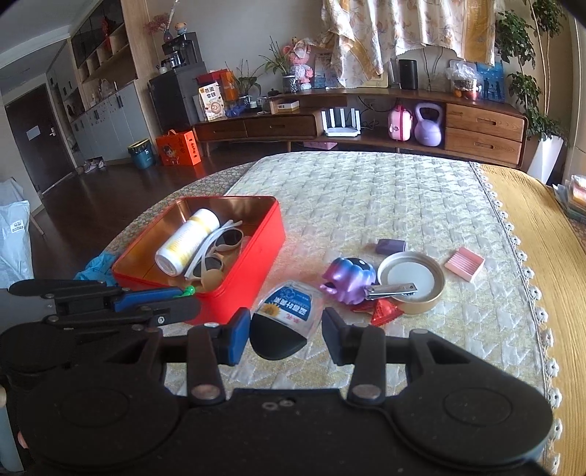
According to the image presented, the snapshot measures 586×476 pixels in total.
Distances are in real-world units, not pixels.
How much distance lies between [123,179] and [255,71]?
1771mm

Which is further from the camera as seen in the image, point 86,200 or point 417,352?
point 86,200

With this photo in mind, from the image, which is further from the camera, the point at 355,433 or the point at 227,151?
the point at 227,151

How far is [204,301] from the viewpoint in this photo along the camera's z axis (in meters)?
0.248

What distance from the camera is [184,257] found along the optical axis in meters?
0.343

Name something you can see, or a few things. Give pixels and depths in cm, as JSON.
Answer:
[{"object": "quilted table", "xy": [385, 205], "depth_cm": 42.0}, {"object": "black-capped floss box", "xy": [284, 324], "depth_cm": 13.7}, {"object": "purple toy", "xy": [351, 279], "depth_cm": 25.5}, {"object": "sideboard", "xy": [483, 133], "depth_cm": 114.3}, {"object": "nail clipper", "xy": [390, 290], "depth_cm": 25.0}]

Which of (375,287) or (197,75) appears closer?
(375,287)

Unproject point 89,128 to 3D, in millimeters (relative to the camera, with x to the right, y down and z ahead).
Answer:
(-2996, -1832, 3012)

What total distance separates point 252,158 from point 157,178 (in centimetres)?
93.8

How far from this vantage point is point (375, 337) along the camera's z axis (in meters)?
0.084

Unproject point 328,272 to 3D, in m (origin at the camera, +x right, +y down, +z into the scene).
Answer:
(0.041, 0.023, 0.275)

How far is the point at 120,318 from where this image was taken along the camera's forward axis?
12.8 centimetres

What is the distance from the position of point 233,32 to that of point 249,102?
2.217 ft

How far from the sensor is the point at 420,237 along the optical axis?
346mm

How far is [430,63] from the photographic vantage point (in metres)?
1.300

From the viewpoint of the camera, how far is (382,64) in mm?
1363

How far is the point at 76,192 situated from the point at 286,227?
376.4cm

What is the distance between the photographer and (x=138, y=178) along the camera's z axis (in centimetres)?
237.9
